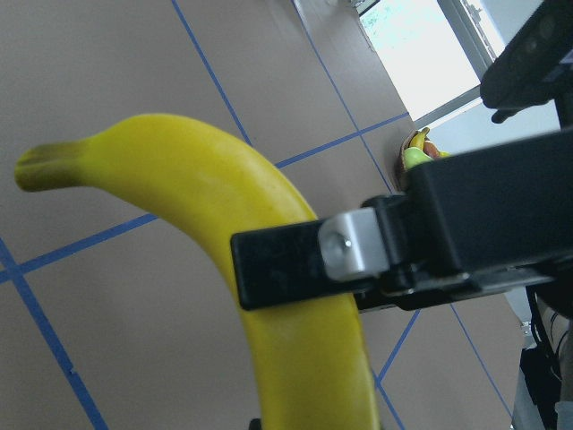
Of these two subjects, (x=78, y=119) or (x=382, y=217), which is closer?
(x=382, y=217)

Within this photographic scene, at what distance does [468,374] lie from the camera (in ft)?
3.130

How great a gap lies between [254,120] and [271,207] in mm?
589

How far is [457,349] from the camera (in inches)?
37.74

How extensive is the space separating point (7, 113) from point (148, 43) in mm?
245

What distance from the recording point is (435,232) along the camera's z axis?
12.4 cm

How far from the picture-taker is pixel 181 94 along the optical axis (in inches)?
24.04

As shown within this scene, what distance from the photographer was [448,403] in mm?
842

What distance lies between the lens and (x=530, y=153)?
0.123 m

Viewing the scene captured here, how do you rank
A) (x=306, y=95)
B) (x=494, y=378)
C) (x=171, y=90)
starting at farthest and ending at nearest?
(x=494, y=378)
(x=306, y=95)
(x=171, y=90)

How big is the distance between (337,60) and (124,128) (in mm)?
994

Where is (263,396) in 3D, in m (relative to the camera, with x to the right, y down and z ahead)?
(-0.008, 0.066, 0.152)

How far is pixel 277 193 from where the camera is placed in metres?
0.156

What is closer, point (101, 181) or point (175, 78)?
point (101, 181)

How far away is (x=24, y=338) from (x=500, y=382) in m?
1.098

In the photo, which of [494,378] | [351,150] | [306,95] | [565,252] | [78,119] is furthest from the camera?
[494,378]

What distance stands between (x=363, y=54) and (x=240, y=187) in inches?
46.96

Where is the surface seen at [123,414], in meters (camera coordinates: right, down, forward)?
(-0.156, 0.189, 0.396)

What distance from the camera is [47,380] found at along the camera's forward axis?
1.186 feet

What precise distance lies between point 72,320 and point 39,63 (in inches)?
11.41

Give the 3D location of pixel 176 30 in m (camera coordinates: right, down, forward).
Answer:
(-0.173, -0.294, 0.655)

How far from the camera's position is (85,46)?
0.518 meters
